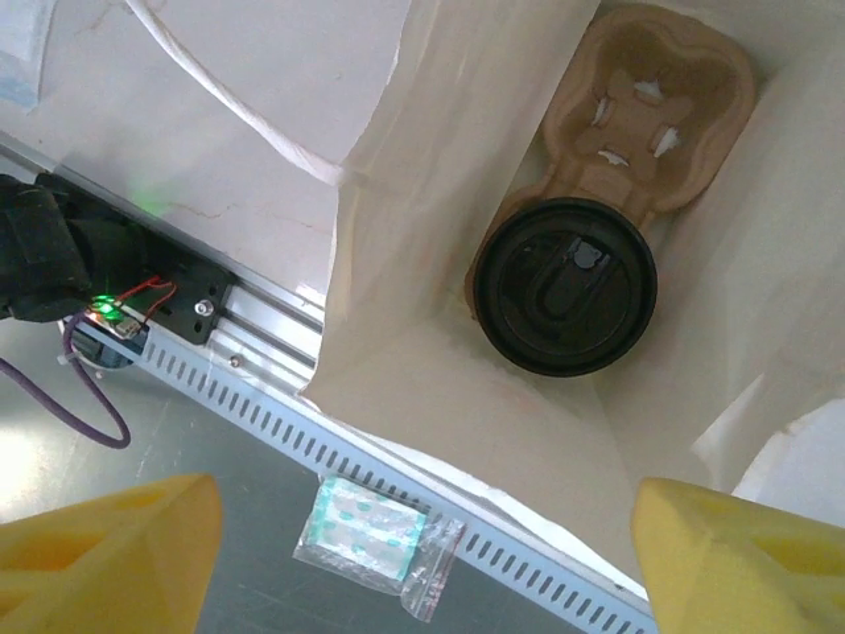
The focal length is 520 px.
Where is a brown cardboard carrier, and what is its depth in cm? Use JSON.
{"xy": [660, 93], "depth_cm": 33.8}
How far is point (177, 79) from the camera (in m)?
0.410
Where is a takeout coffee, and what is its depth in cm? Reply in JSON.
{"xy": [565, 285], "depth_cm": 24.8}
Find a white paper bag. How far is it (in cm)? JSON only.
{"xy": [436, 383], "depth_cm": 19.3}
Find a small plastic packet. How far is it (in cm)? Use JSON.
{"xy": [376, 535], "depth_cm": 42.3}
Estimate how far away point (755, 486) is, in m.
0.141
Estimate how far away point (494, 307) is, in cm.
26.1
